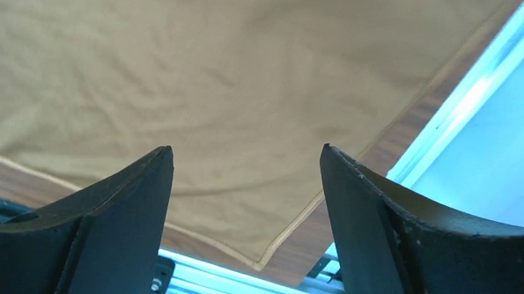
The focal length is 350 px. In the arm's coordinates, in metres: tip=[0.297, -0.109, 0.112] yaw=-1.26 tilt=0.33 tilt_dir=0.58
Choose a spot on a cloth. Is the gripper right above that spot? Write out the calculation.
Cloth: at (245, 31)
Where the gripper would land: (261, 55)
Offset right in the picture ≈ -0.011 m
Offset up in the picture ≈ 0.017 m
Picture right, in the arm's axes = (cos(yaw), sin(yaw)) = (cos(-1.26), sin(-1.26)) = (0.306, -0.952)
Picture up, in the arm's axes = (-sin(yaw), cos(yaw)) = (0.952, 0.306)
Move = offset right · picture right + offset up · picture up = -0.011 · (0.306, -0.952) + 0.017 · (0.952, 0.306) = (0.013, 0.016) m
Target = tip + move = (0.297, -0.109) + (0.013, 0.016) = (0.310, -0.093) m
Length of the move = √(0.013² + 0.016²) = 0.021 m
Lined up (within 0.02 m)? 0.021 ≥ 0.02, so no
